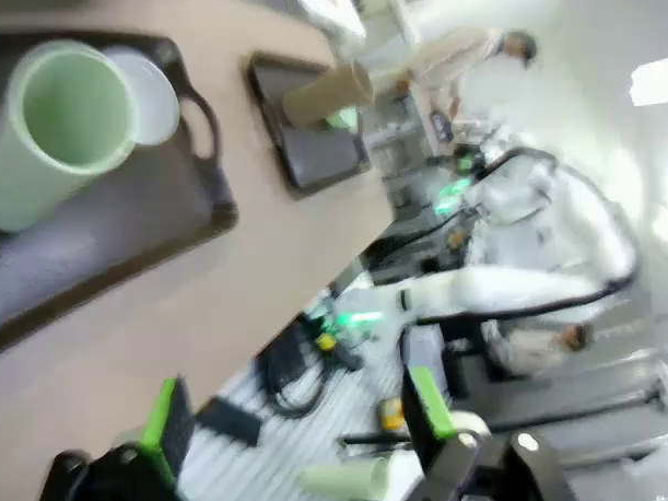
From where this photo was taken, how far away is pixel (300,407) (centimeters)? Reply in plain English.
Roughly 76.3 centimetres.

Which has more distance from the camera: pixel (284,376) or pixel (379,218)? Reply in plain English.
I'd go with pixel (379,218).

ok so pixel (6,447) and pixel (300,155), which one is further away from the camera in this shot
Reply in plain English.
pixel (300,155)

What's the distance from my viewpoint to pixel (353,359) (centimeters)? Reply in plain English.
I'd estimate 91.4 centimetres.

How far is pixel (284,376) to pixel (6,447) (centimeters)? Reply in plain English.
Somewhere around 56.2 centimetres.

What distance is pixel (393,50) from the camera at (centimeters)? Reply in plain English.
354.9 centimetres, roughly.

